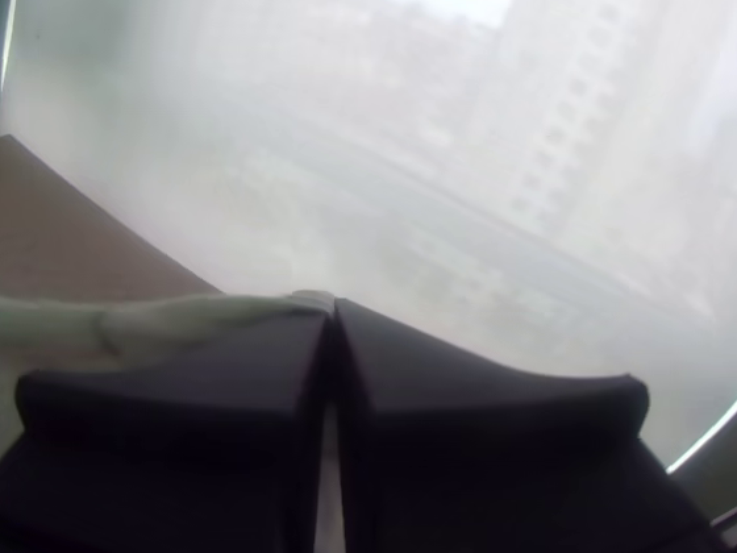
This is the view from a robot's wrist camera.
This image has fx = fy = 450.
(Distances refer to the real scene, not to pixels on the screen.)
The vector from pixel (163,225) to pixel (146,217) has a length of 4.8cm.
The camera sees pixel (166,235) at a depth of 84.1cm.
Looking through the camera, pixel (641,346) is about 65.6cm away.
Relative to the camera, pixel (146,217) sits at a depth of 84.1cm.
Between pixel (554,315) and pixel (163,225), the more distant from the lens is pixel (163,225).
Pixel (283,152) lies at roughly 70.8cm from the camera.
